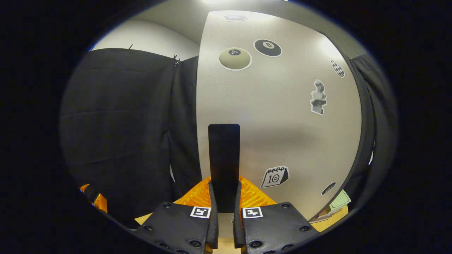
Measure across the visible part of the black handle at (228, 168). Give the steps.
Real size ~ 3.2 cm
Opposite edges: (210, 168), (239, 168)
Apparent size = 239 - 210 = 29 px
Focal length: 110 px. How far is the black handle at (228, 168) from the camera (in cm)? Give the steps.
Distance = focal length * real size / apparent size = 110 * 3.2 / 29 = 12.1 cm
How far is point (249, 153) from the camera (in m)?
0.15
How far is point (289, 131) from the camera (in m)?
0.15
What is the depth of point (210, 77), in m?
0.15
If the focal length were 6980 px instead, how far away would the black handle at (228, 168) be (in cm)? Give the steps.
Distance = focal length * real size / apparent size = 6980 * 3.2 / 29 = 770.2 cm
